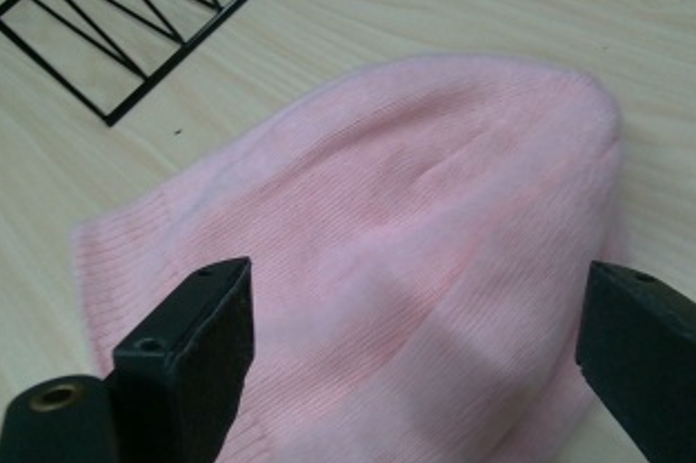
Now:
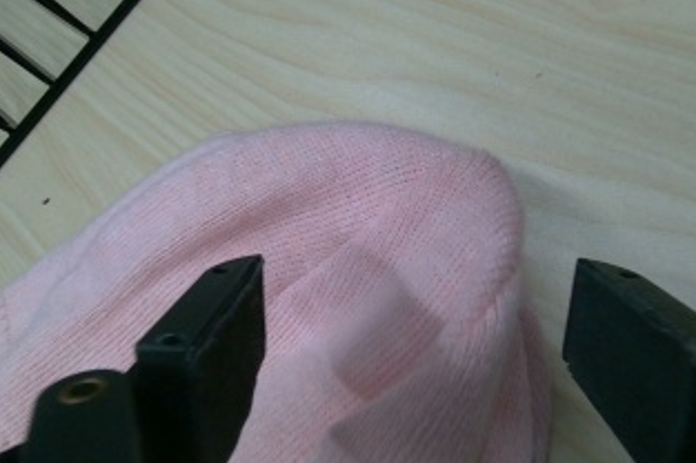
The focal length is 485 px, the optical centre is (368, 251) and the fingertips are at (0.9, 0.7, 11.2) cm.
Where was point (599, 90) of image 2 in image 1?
[652, 58]
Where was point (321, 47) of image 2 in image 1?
[425, 25]
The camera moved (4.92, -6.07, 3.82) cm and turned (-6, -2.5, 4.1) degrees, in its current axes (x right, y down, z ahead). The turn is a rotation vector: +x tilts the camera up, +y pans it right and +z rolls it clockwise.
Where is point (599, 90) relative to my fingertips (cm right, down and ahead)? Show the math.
Same point in image 1: (652, 58)
Lens distortion: small
Corrected for the turn = (652, 58) rotated by (6, 2.5, -4.1) degrees = (679, -33)
Parallax in y = -33 − 90 = -123 px
Pixels from centre = -33 − 251 = -284 px
Depth = (focal length × move down − pixels from centre × move ahead) / parallax = (485 × (-6.07) − (-284) × 3.82) / (-123) = (-2943.95 − (-1084.88)) / (-123) = -1859.07 / (-123) = 15.1 cm
Right of the camera = (x − centre x) × depth / focal length = (599 − 368) × 15.1 / 485 = 7.2 cm
Down from the camera = (y − centre y) × depth / focal length = (90 − 251) × 15.1 / 485 = -5.0 cm
From the fingertips = (right, down, depth) − fingertips = (7.2, -5.0, 15.1) − (0.9, 0.7, 11.2) = (6.3, -5.7, 3.9) cm
Between the fingers? no
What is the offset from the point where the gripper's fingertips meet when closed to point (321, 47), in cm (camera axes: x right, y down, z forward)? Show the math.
Same point in image 1: (425, 25)
Lens distortion: small
Corrected for the turn = (425, 25) rotated by (6, 2.5, -4.1) degrees = (431, -46)
Parallax in x = 431 − 321 = 110 px
Pixels from centre = 431 − 368 = 63 px
Depth = (focal length × move right − pixels from centre × move ahead) / parallax = (485 × 4.92 − 63 × 3.82) / 110 = (2386.2 − 240.66) / 110 = 2145.54 / 110 = 19.5 cm
Right of the camera = (x − centre x) × depth / focal length = (321 − 368) × 19.5 / 485 = -1.9 cm
Down from the camera = (y − centre y) × depth / focal length = (47 − 251) × 19.5 / 485 = -8.2 cm
From the fingertips = (right, down, depth) − fingertips = (-1.9, -8.2, 19.5) − (0.9, 0.7, 11.2) = (-2.8, -8.9, 8.3) cm
Between the fingers? no
